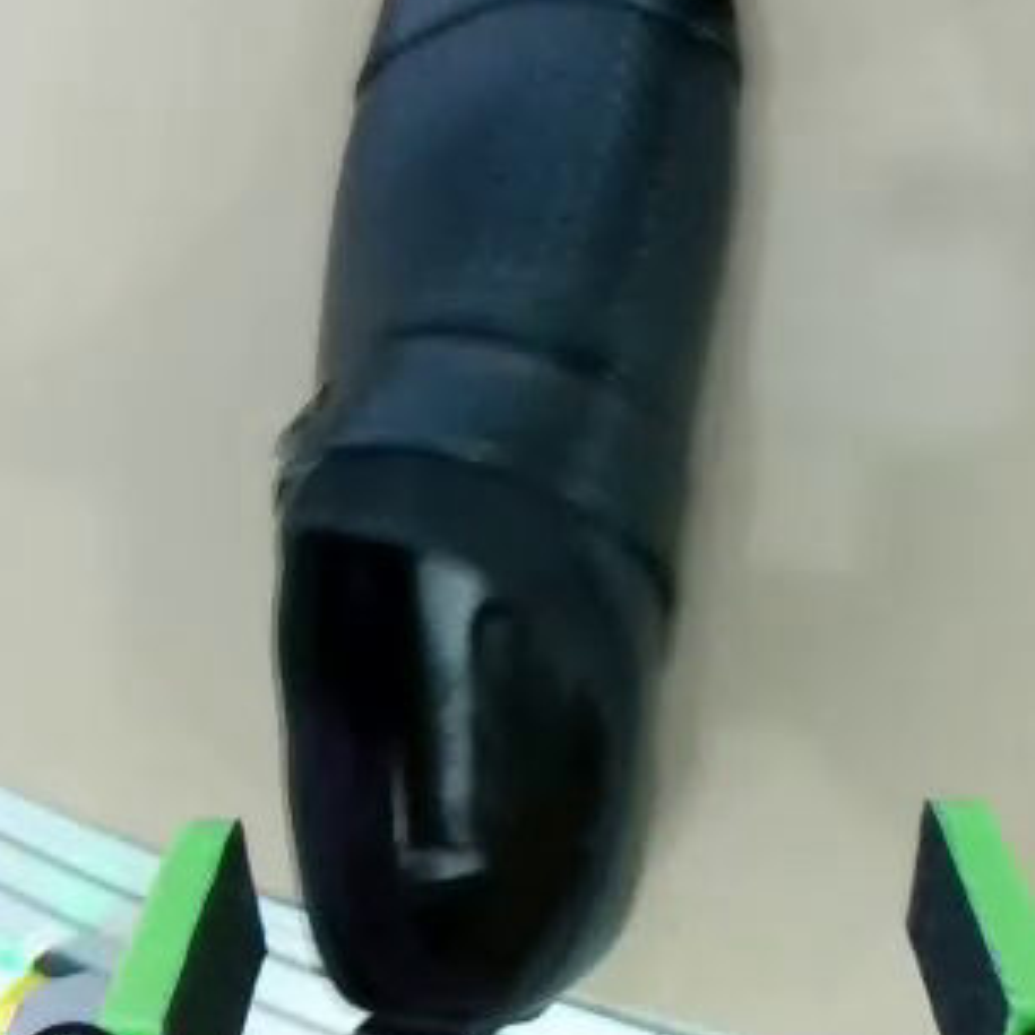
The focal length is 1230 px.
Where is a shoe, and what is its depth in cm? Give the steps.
Pixel: (534, 215)
Edge pixels: (320, 374), (690, 427)
Apparent size = sqrt((690 - 320)^2 + (427 - 374)^2) = 374 px
Physical size: about 6.9 cm
Depth = focal length * physical size / apparent size = 1230 * 6.9 / 374 = 22.7 cm
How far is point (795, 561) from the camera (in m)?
0.28
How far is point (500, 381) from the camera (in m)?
0.20
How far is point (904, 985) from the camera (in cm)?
28.7
